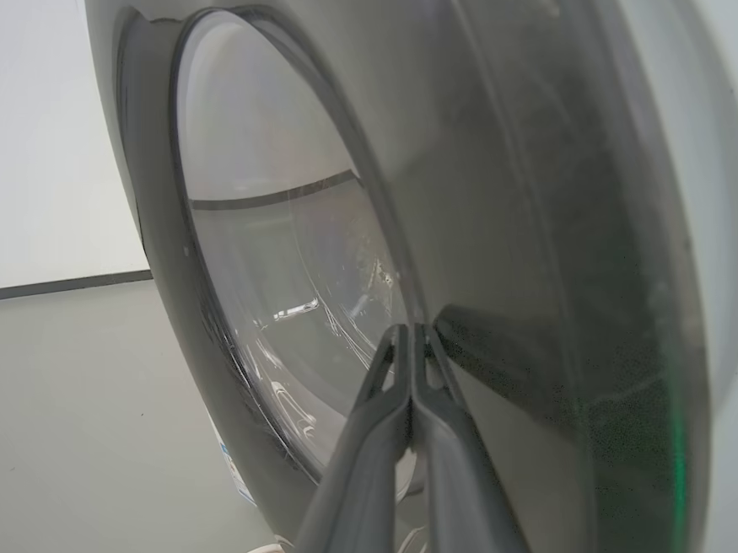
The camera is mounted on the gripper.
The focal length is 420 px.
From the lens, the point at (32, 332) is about 115.3 centimeters away.
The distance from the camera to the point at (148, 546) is 61.1 centimeters.
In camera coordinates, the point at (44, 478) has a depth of 74.5 centimeters.
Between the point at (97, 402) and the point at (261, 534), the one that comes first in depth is the point at (261, 534).
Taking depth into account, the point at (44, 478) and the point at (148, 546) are 28.9 centimeters apart.
